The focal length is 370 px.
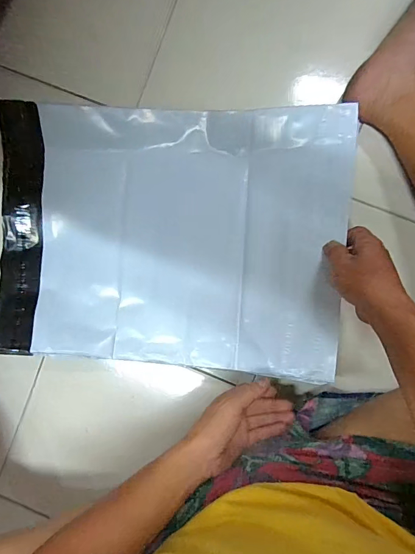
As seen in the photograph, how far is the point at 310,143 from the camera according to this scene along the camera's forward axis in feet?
1.655

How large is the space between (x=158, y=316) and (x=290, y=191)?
9.47 inches

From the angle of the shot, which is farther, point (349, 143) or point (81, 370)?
point (81, 370)

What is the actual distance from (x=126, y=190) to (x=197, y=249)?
12.7 cm

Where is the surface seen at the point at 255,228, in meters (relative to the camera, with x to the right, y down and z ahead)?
(0.062, -0.061, 0.512)

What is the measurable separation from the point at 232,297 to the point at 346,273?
15.0 cm

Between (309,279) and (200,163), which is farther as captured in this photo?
(200,163)

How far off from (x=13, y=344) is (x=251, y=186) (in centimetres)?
38.8

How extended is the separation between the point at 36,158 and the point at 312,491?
20.92 inches

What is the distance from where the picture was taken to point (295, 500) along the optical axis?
1.091 ft

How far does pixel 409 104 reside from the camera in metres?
0.486

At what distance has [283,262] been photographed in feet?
1.617

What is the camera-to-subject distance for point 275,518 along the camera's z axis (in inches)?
12.37

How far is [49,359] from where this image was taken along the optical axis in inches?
21.30

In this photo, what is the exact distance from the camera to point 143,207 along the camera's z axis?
0.525 metres

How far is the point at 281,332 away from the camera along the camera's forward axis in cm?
47.5

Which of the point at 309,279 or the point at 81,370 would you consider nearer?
the point at 309,279

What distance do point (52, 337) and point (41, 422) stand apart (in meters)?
0.148

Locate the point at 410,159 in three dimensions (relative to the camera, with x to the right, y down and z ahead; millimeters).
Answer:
(247, -139, 494)

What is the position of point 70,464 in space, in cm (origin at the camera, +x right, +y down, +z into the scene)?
(-20.9, 28.5, 52.3)

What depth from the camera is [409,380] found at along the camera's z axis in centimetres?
35.8
